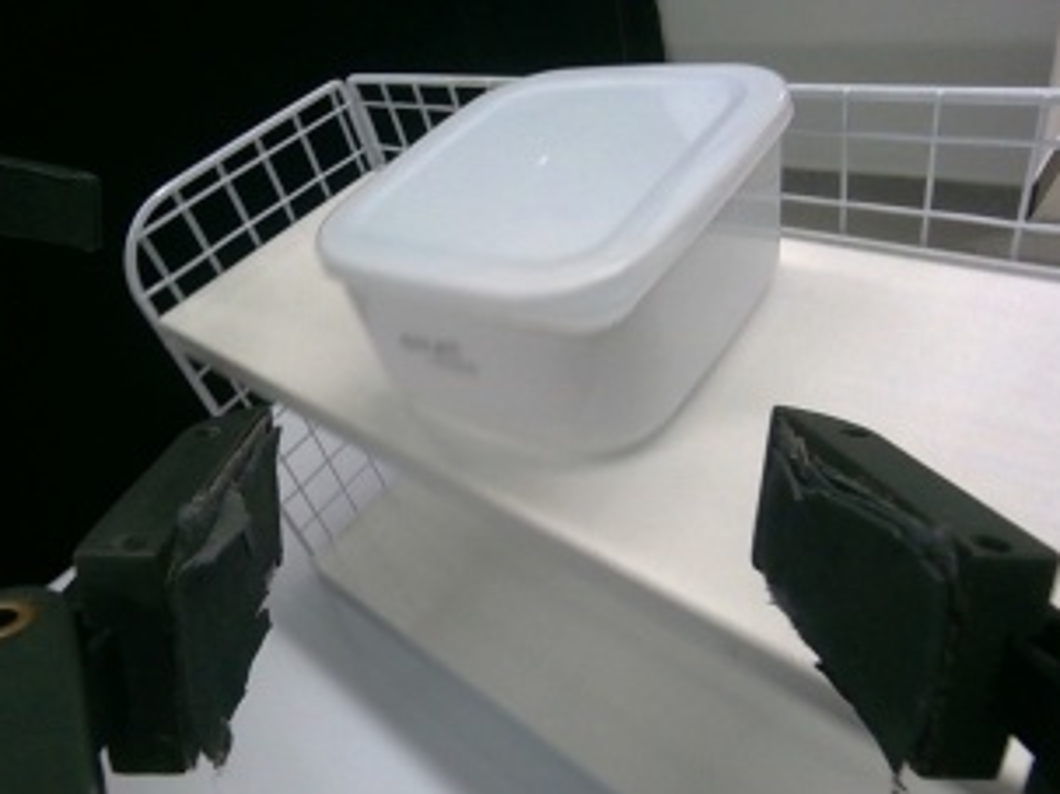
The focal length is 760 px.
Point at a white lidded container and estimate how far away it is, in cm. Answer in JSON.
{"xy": [571, 260], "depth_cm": 18.2}
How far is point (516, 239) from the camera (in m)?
0.20
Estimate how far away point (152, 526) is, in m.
0.07
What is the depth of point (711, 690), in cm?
34.8
